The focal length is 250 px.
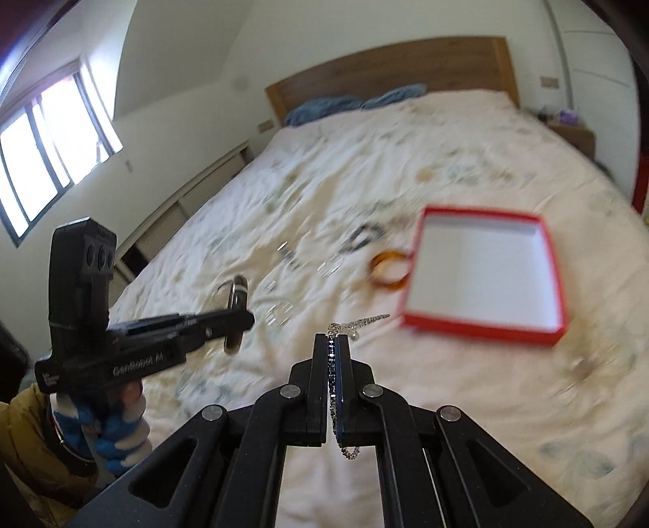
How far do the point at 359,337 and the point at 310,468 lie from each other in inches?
6.88

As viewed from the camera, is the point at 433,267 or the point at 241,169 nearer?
the point at 433,267

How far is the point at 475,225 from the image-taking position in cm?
35.5

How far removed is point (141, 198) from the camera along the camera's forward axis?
123.7cm

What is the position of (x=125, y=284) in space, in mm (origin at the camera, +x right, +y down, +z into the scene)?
(-1286, 44, 1177)

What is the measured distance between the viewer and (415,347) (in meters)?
0.275

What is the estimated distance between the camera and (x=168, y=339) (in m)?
0.115

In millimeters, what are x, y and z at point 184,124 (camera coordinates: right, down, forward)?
(-1128, -1175, 1429)

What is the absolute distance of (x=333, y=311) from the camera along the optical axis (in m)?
0.360

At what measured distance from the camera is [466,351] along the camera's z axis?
9.62 inches

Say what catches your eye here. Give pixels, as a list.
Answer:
- silver chain necklace (359, 323)
- window (41, 163)

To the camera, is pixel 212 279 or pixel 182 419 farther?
pixel 212 279

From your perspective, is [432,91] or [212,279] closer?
[212,279]

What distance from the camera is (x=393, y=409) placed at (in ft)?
0.222

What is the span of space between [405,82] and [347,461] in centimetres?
190.0

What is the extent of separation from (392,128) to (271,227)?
0.731 m

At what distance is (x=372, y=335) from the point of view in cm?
30.9

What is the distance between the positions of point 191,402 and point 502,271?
49.4 centimetres
